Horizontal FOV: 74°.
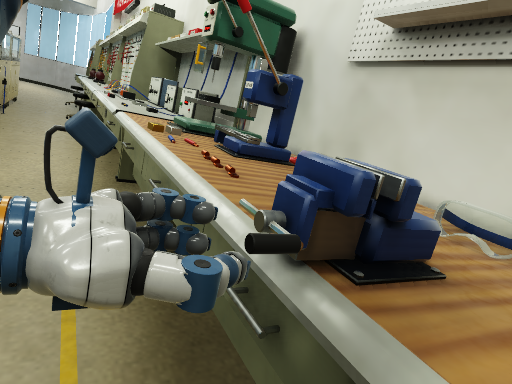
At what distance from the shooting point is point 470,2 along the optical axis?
0.798 metres

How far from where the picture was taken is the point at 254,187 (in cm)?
69.2

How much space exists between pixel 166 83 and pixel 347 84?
1.861 meters

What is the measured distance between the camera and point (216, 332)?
1.479m

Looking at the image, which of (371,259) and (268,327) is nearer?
(371,259)

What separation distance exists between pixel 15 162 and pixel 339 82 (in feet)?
10.161

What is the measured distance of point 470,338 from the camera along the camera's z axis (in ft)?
0.994

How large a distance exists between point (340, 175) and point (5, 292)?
0.285 meters

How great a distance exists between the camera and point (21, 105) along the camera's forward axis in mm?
6691

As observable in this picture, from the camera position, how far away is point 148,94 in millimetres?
3243

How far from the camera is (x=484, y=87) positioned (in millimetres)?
869

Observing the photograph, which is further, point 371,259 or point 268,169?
point 268,169

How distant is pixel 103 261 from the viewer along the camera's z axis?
0.617 ft

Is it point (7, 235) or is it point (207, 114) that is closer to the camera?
point (7, 235)

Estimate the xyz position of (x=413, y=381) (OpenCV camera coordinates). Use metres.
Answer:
(0.110, 0.132, 0.238)

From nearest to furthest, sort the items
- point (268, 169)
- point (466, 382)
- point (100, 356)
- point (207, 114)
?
point (466, 382)
point (268, 169)
point (100, 356)
point (207, 114)

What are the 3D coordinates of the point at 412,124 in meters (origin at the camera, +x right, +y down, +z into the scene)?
(0.475, -0.205, 1.038)

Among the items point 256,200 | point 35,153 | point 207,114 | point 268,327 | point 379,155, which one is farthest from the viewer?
point 35,153

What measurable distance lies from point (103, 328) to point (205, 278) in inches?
53.75

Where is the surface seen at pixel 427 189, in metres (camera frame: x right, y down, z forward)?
(0.491, -0.007, 0.978)

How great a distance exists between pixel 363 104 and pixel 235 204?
2.811 ft

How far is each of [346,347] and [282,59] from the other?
4.758 ft

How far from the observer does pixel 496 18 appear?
2.748 feet
